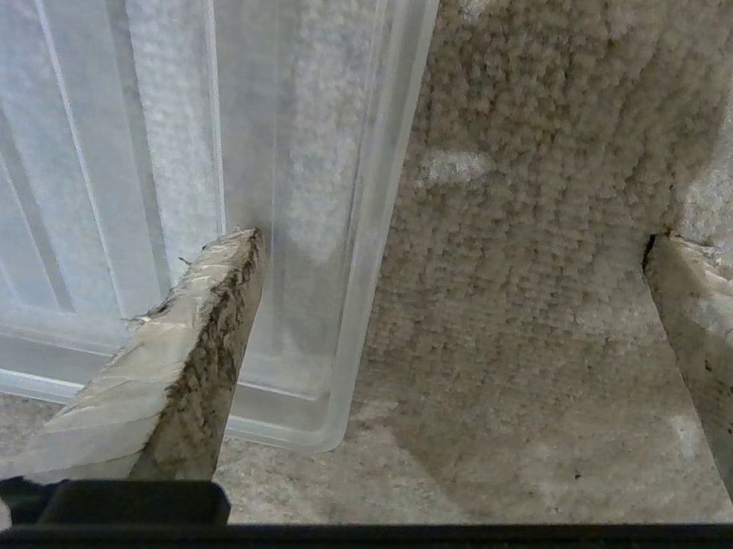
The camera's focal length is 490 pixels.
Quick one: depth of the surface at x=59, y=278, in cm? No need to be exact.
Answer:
22
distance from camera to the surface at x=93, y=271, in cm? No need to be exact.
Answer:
22
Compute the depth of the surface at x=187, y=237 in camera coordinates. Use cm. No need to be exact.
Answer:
20
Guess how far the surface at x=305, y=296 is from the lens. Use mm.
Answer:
199
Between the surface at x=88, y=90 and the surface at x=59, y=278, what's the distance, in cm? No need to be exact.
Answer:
9
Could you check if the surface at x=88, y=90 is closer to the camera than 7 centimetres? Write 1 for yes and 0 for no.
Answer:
0
